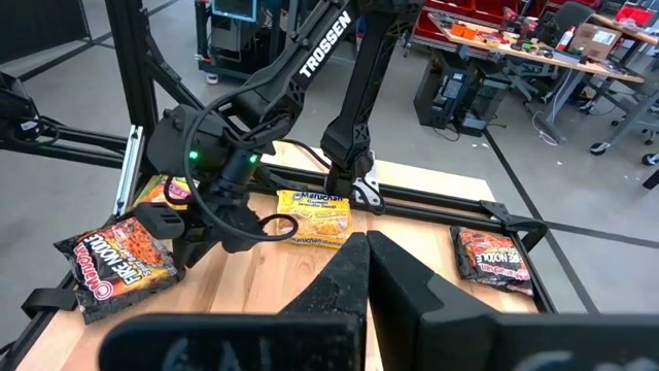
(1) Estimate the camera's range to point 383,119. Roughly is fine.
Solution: 2.7 m
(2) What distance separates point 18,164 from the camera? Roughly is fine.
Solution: 1.6 m
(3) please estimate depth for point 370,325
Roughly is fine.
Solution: 0.5 m
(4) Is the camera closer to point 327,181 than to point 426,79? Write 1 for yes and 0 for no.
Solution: 1
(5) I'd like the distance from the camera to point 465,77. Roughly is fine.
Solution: 2.6 m
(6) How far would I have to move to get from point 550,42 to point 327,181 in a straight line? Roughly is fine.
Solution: 3.2 m
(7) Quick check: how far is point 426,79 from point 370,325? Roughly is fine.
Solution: 2.8 m
